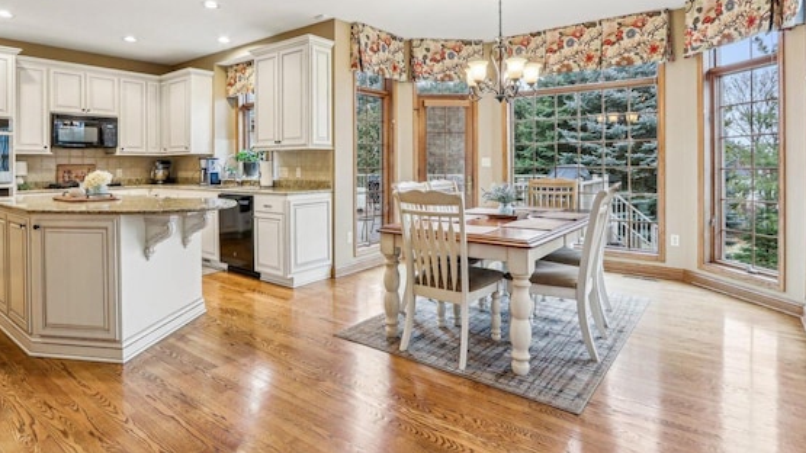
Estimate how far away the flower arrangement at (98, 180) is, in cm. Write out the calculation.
Endpoints: (83, 180), (111, 180)
Actual size ~ 20.5 cm
Size in pixels = 111 - 83 = 28 px
Focal length ~ 470 px
Depth = focal length * actual size / size in pixels = 470 * 20.5 / 28 = 344.1 cm
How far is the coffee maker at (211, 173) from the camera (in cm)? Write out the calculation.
Endpoints: (210, 157), (210, 185)
Actual size ~ 34.6 cm
Size in pixels = 185 - 157 = 28 px
Depth = focal length * actual size / size in pixels = 470 * 34.6 / 28 = 580.8 cm
